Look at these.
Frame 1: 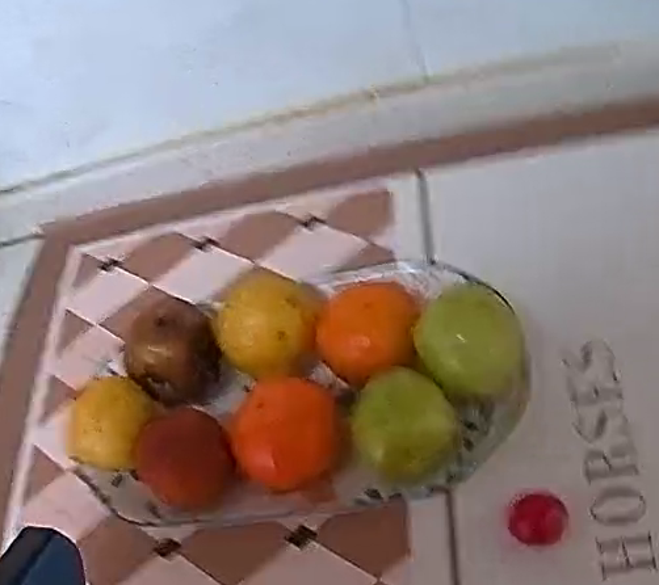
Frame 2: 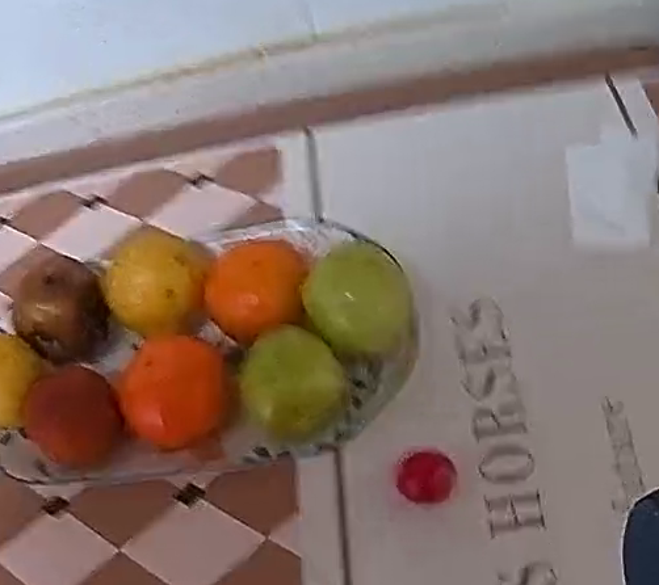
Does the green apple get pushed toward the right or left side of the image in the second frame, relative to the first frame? Left.
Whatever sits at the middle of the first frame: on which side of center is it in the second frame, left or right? Left.
